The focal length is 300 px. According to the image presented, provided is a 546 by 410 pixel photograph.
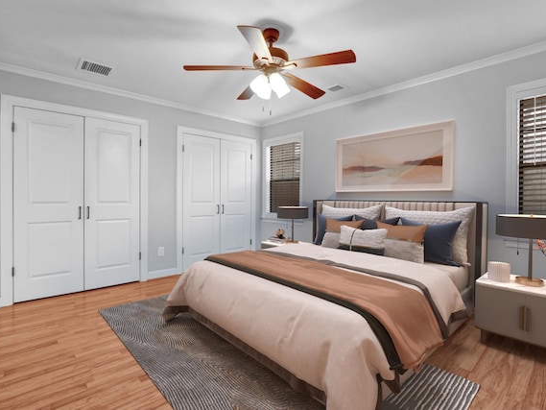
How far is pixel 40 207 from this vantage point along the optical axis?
344cm

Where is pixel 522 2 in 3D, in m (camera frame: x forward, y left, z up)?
(2.09, -1.80, 1.46)

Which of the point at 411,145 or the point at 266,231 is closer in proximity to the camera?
the point at 411,145

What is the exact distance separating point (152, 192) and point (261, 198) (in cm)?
198

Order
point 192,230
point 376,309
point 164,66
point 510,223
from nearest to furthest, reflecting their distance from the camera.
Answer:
point 376,309 → point 510,223 → point 164,66 → point 192,230

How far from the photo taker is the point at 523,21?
2.31 m

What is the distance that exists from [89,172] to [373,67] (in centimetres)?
359

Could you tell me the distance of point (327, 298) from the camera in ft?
5.62

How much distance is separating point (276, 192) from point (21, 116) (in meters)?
3.56

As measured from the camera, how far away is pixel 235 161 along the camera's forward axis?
204 inches

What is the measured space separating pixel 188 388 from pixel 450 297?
1.92m

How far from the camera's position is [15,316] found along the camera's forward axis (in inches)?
118

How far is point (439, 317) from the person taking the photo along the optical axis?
1.91m

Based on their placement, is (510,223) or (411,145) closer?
(510,223)

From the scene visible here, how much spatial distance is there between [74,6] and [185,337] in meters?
2.71

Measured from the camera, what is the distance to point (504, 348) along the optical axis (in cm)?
230

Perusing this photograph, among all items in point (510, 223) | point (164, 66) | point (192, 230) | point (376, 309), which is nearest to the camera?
point (376, 309)

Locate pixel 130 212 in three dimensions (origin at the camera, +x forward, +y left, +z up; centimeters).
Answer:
(409, 195, -11)

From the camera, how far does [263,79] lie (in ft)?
8.15

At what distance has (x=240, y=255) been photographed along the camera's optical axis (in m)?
2.88

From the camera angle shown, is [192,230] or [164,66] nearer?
[164,66]

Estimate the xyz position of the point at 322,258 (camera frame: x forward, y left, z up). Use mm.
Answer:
(2729, -464, -498)

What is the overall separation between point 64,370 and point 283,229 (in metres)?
3.45
